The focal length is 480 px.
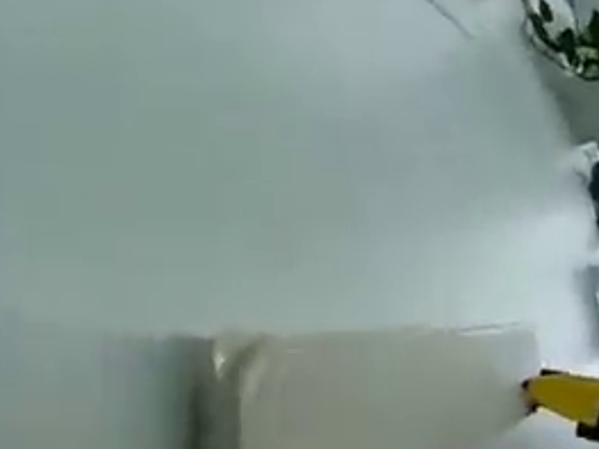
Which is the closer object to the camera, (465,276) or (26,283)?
(26,283)

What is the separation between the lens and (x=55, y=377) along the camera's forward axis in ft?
0.359

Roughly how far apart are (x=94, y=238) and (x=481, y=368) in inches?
7.36

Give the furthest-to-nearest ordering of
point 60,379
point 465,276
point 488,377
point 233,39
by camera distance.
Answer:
point 465,276
point 488,377
point 233,39
point 60,379

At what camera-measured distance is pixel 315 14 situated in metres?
0.239

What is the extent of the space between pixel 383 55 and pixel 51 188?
0.221 m

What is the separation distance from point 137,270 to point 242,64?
0.098m

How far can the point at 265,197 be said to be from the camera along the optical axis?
180 millimetres

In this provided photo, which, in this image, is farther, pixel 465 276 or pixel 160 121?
pixel 465 276

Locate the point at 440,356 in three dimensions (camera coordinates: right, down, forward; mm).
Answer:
(59, 53, 188)

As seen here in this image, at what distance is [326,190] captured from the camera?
20.7 centimetres

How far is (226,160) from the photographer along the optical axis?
0.558 ft

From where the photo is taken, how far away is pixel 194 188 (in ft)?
0.516

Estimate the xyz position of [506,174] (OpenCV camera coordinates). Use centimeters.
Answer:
(18.2, -4.6, 39.7)

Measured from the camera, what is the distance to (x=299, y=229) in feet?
0.617

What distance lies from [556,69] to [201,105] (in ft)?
2.724

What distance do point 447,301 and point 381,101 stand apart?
0.117 meters

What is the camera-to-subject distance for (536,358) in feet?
0.927

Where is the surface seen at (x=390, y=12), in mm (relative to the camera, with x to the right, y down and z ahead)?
(65, -147, 310)

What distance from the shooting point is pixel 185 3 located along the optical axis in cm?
17.5

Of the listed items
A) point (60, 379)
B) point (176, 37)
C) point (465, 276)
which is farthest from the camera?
point (465, 276)

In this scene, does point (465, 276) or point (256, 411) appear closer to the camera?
point (256, 411)

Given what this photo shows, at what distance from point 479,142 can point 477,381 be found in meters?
0.212
